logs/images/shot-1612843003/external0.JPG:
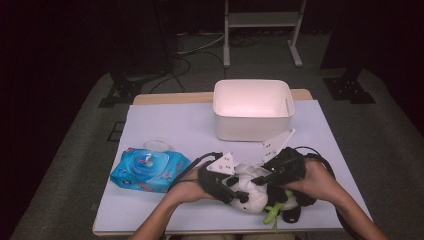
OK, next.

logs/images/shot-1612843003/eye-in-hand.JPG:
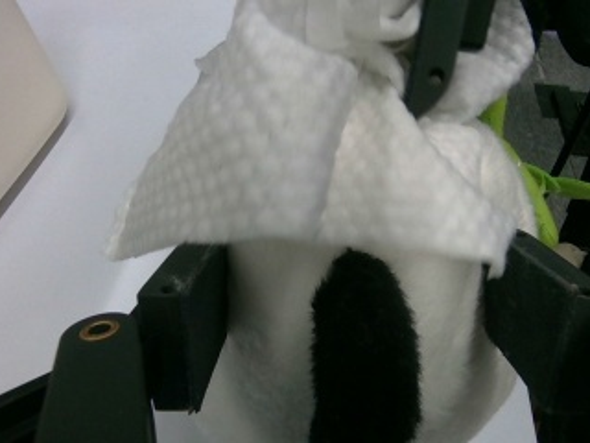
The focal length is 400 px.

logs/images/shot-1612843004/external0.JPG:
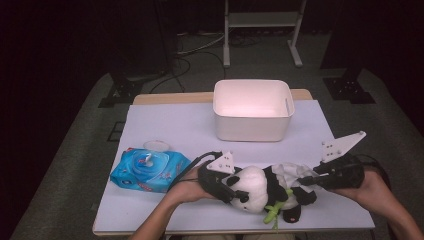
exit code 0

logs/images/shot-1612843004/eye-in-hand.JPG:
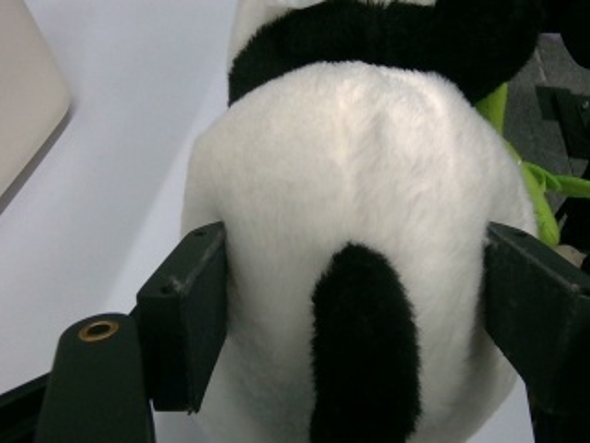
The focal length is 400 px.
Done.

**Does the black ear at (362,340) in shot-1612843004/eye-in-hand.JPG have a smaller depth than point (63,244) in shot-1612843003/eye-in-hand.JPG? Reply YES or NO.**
YES

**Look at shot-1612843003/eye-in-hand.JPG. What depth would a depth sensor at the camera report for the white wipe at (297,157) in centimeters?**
8.0cm

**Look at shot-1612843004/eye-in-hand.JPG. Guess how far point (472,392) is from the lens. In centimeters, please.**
8.8cm

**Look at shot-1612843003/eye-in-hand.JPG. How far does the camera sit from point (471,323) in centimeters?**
8.2cm

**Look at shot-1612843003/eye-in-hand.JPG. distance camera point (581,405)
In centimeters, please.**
6.1cm

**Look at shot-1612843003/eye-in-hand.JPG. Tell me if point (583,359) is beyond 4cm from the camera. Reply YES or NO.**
YES

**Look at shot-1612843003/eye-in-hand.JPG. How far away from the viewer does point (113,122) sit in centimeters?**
29.0cm

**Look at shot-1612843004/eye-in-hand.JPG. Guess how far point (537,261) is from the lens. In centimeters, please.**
6.8cm

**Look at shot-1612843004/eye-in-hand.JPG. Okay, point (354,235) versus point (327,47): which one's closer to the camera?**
point (354,235)

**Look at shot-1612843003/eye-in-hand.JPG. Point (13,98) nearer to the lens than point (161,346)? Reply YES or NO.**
NO

